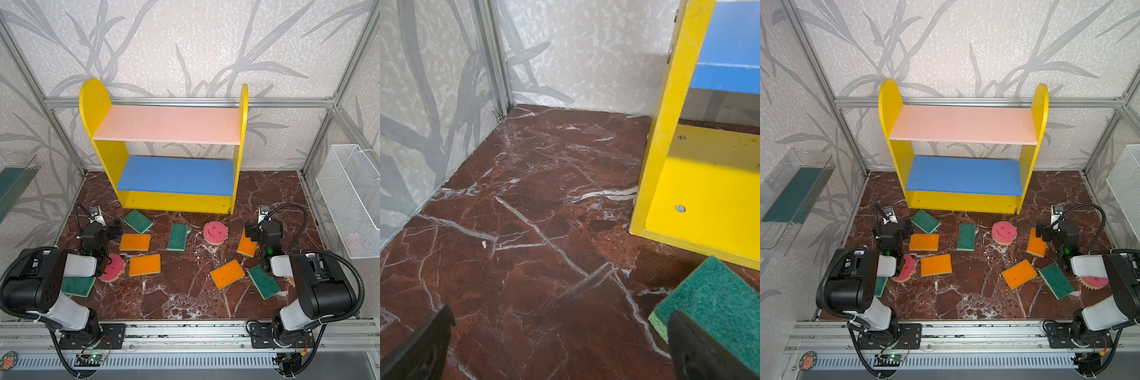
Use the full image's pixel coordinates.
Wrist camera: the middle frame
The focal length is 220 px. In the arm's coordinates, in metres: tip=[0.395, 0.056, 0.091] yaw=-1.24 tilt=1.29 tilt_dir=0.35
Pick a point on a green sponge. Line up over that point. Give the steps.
Green sponge: pixel (751, 326)
Spot straight below the gripper: (564, 373)
Offset right in the picture ≈ 0.127 m
Offset up in the picture ≈ 0.020 m
Picture right, in the arm's axes = (cos(yaw), sin(yaw)) = (cos(-1.24), sin(-1.24)) = (0.325, -0.946)
Picture up, in the arm's axes = (-sin(yaw), cos(yaw)) = (0.946, 0.325)
Move = offset right * picture right + offset up * picture up = 0.127 * (0.325, -0.946) + 0.020 * (0.946, 0.325) = (0.060, -0.114) m
Target = tip + move = (0.395, 0.056) + (0.060, -0.114) = (0.455, -0.058) m
Distance to move = sqrt(0.060^2 + (-0.114)^2) = 0.129 m
Lined up to begin with (within 0.02 m)? 0.129 >= 0.02, so no
